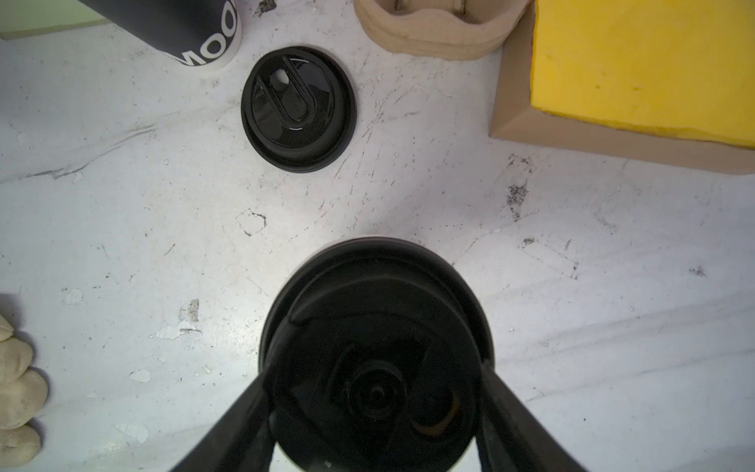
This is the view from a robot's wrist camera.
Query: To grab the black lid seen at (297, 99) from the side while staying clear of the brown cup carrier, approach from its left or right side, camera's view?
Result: left
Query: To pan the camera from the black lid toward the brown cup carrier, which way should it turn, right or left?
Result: right
